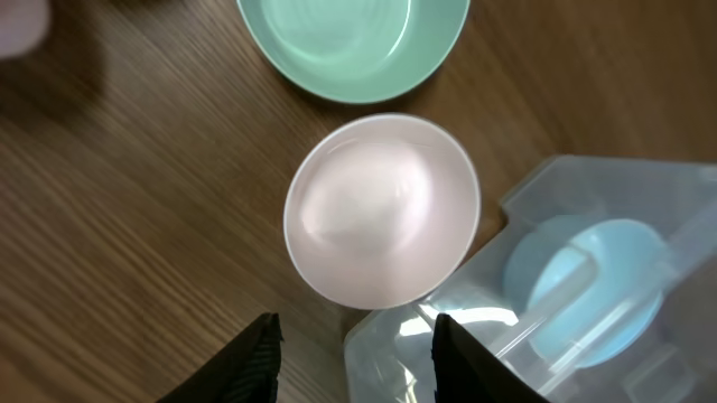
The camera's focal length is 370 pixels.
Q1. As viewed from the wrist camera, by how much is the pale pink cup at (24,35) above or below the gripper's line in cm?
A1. Up 6.8 centimeters

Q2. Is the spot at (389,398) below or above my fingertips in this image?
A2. Below

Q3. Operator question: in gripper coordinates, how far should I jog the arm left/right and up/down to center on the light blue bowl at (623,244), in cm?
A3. Right 17.3 centimeters and down 5.6 centimeters

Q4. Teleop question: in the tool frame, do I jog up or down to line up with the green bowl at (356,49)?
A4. Up

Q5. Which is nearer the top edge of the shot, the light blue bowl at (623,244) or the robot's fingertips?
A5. The light blue bowl at (623,244)

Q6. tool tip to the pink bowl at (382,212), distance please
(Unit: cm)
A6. 16.7 centimeters

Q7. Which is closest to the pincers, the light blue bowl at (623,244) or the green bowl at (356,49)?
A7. The green bowl

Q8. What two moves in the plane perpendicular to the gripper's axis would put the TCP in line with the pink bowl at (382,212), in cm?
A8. Right 1.7 centimeters and down 4.8 centimeters

